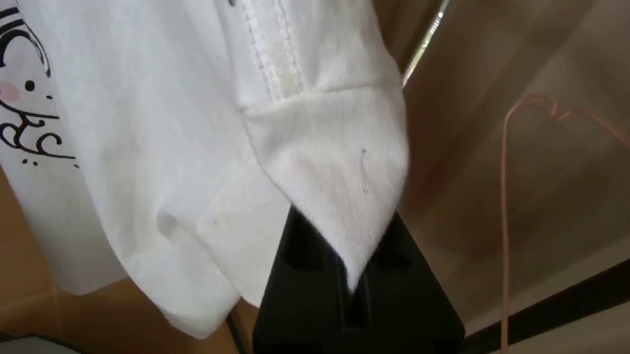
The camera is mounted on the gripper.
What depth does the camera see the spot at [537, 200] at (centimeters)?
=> about 50.1 cm
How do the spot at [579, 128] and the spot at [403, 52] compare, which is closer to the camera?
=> the spot at [579, 128]
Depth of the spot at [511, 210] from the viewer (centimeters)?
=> about 54.5 cm
